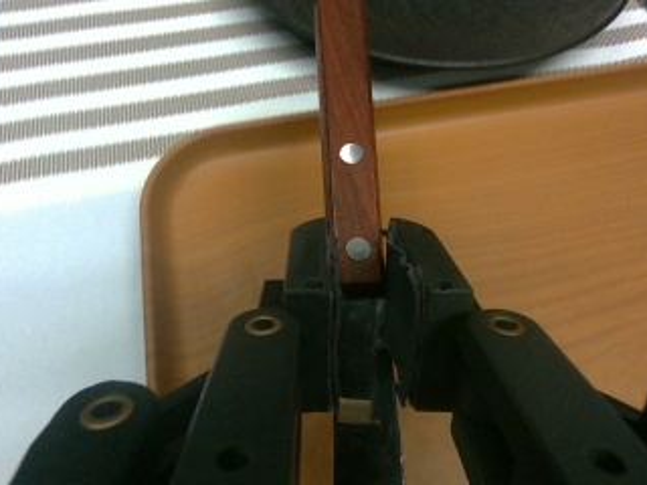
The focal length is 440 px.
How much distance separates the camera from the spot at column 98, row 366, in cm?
14.4
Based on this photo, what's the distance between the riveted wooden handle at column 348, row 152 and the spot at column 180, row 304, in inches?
3.4
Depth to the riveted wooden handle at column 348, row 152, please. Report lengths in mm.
99
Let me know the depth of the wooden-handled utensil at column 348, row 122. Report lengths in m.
0.101
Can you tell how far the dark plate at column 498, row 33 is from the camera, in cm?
20.6
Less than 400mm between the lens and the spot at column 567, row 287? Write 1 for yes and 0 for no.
1
